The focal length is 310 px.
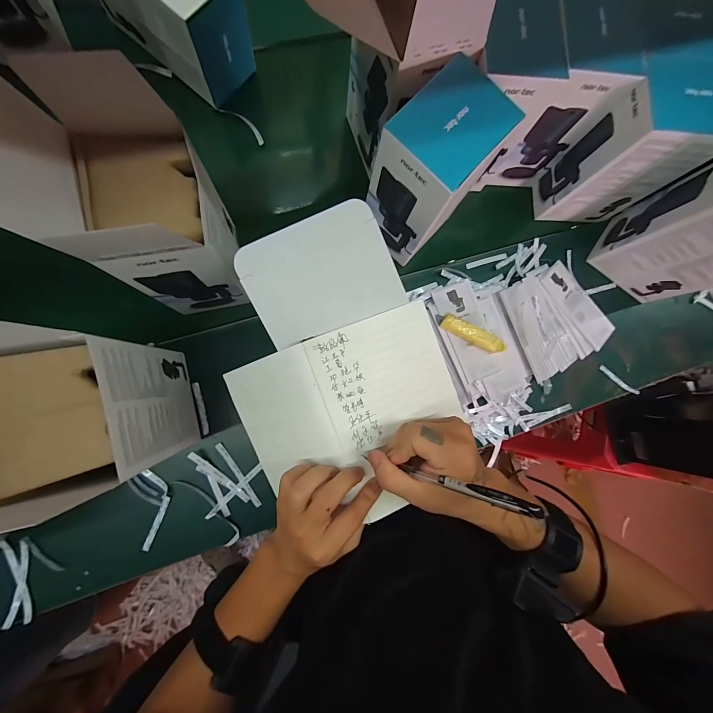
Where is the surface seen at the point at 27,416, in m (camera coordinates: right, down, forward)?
(-0.310, 0.057, 0.295)

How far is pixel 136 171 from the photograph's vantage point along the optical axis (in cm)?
34.0

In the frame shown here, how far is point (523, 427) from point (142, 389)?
617 mm

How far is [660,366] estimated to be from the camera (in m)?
0.651

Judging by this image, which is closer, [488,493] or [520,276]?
[488,493]

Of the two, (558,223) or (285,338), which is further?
(558,223)

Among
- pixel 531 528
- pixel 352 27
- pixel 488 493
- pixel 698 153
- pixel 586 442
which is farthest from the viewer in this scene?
pixel 586 442

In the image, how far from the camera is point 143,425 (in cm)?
35.5

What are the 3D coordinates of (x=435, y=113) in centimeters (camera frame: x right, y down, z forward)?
(9.4, -28.8, 37.0)

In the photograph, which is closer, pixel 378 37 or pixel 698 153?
pixel 378 37

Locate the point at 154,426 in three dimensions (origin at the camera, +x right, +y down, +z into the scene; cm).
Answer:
(-24.4, 8.5, 37.8)

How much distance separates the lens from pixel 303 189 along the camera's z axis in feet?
5.191

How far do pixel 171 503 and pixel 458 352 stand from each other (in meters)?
0.548

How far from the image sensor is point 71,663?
1022 mm

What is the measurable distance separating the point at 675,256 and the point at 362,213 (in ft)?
1.846

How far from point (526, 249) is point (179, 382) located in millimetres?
676

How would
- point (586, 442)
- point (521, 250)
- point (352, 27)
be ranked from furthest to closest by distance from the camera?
point (586, 442) → point (521, 250) → point (352, 27)

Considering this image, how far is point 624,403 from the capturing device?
88.8cm

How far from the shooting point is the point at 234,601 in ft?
0.944

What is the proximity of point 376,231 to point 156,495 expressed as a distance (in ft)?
1.712

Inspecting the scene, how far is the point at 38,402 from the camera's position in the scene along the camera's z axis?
0.299 metres

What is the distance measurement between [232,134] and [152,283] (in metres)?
0.448

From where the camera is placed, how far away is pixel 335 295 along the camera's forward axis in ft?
1.057
